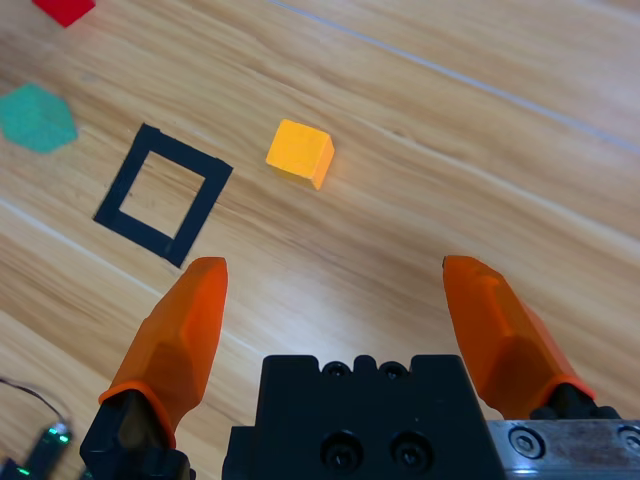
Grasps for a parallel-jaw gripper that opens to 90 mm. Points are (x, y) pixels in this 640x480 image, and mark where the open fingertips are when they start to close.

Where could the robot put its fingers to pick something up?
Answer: [[283, 206], [326, 115]]

